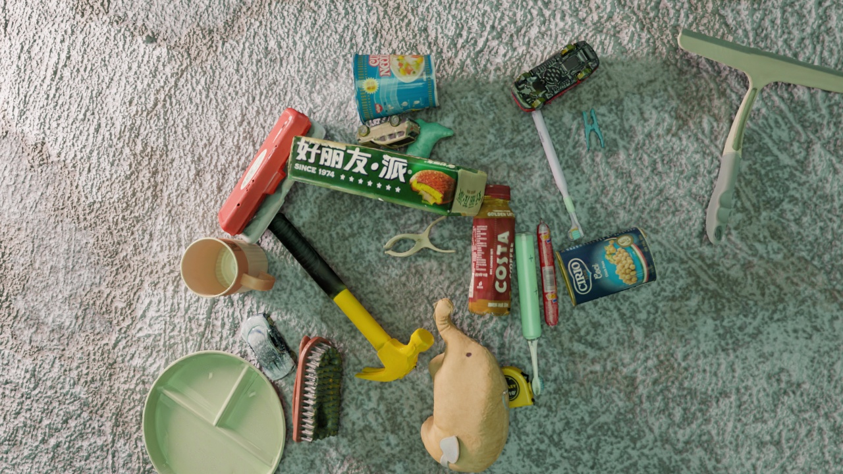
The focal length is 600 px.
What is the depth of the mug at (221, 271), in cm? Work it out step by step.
Edges: (180, 271), (267, 260)
Physical span across the view: about 12.5 cm
Apparent span = sqrt((267 - 180)^2 + (271 - 260)^2) = 88 px
Depth = focal length * physical span / apparent span = 600 * 12.5 / 88 = 85.2 cm
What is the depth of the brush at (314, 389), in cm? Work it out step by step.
Edges: (320, 337), (315, 440)
Physical span across the view: about 14.8 cm
Apparent span = sqrt((320 - 315)^2 + (440 - 337)^2) = 103 px
Depth = focal length * physical span / apparent span = 600 * 14.8 / 103 = 86.2 cm
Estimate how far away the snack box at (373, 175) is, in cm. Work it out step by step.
Edges: (290, 154), (482, 197)
Physical span across the view: about 26.0 cm
Apparent span = sqrt((482 - 290)^2 + (197 - 154)^2) = 197 px
Depth = focal length * physical span / apparent span = 600 * 26.0 / 197 = 79.2 cm
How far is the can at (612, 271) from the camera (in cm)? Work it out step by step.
Edges: (563, 279), (650, 252)
Physical span across the view: about 11.7 cm
Apparent span = sqrt((650 - 563)^2 + (279 - 252)^2) = 91 px
Depth = focal length * physical span / apparent span = 600 * 11.7 / 91 = 77.1 cm
